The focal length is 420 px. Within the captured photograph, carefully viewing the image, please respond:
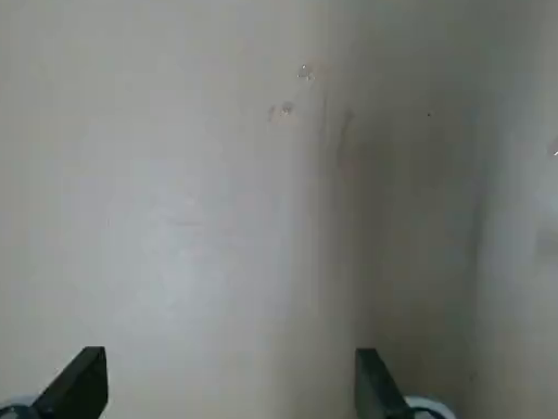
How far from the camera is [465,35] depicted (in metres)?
0.57

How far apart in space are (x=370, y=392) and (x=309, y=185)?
48.3 centimetres

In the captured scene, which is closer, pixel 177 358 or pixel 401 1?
pixel 401 1

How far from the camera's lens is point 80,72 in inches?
22.00

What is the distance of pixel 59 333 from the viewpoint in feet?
2.01

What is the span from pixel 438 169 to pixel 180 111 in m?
0.36

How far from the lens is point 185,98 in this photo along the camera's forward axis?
0.57 metres

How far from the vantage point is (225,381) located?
0.63m

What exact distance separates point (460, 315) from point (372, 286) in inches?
5.47

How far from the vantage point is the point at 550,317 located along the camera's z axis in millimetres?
634

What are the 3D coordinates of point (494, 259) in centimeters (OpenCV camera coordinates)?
(30.9, 7.3, 61.8)

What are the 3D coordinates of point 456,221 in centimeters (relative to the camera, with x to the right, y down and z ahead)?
(25.0, 1.8, 60.8)

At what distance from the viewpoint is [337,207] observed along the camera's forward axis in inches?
23.58

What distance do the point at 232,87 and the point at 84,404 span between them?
50.2 cm

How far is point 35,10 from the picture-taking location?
1.788 feet

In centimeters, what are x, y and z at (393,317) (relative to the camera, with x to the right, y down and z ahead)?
(16.8, 15.9, 62.5)

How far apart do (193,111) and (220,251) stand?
19.9 cm

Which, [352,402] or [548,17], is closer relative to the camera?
[548,17]

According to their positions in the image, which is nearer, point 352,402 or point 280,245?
point 280,245

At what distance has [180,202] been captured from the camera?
0.59 meters

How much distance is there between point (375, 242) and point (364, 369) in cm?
49.2
